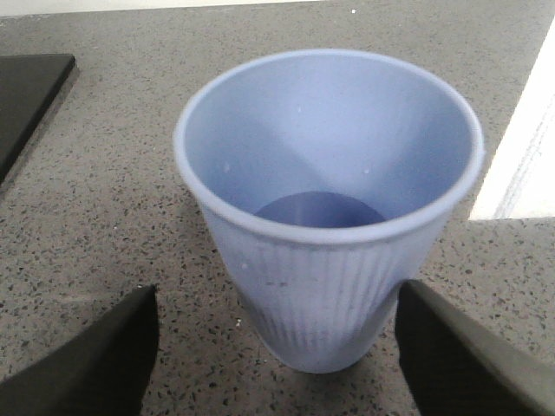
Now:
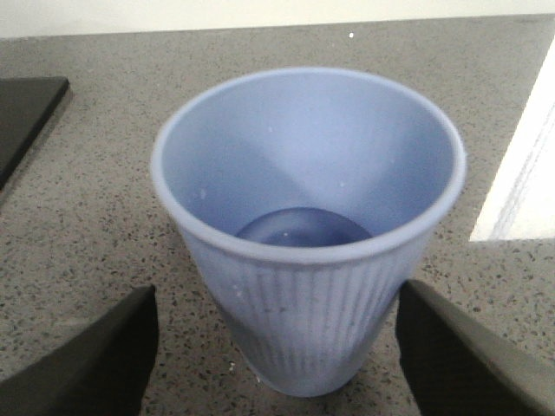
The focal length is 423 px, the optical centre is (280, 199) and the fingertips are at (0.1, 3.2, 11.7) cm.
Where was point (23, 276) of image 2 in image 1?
[40, 243]
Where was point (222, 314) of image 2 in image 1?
[229, 277]
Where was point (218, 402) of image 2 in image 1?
[227, 353]
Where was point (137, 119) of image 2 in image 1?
[143, 94]
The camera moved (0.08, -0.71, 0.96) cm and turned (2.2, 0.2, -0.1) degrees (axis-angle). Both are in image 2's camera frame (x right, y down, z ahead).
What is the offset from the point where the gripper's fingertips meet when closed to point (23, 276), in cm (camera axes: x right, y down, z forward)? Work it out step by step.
In image 1: (40, 243)
Lens distortion: small
Without the rotation = (40, 243) rotated by (-2.2, -0.2, 0.1) degrees = (37, 259)
Disparity in y = 259 - 276 = -17 px
Pixels from centre = 259 - 199 = 60 px
Depth = (focal length * move down - pixels from centre * move ahead) / disparity = (423 * (-0.71) - 60 * 0.96) / (-17) = (-300.33 - 57.6) / (-17) = -357.93 / (-17) = 21.1 cm
Right of the camera = (x - centre x) * depth / focal length = (23 - 280) * 21.1 / 423 = -12.8 cm
Down from the camera = (y - centre y) * depth / focal length = (276 - 199) * 21.1 / 423 = 3.8 cm
From the fingertips = (right, down, depth) - fingertips = (-12.8, 3.8, 21.1) - (0.1, 3.2, 11.7) = (-12.9, 0.6, 9.4) cm
Between the fingers? no
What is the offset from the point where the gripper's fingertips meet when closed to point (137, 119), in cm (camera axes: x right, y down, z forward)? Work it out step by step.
In image 1: (143, 94)
Lens distortion: small
Without the rotation = (143, 94) rotated by (-2.2, -0.2, 0.1) degrees = (143, 111)
Disparity in y = 111 - 119 = -8 px, too small to triangulate
Depth by eye ≈ 31.2 cm
Right of the camera = (x - centre x) * depth / focal length = (137 - 280) * 31.2 / 423 = -10.5 cm
Down from the camera = (y - centre y) * depth / focal length = (119 - 199) * 31.2 / 423 = -5.9 cm
From the fingertips = (right, down, depth) - fingertips = (-10.5, -5.9, 31.2) - (0.1, 3.2, 11.7) = (-10.6, -9.1, 19.5) cm
Between the fingers? no
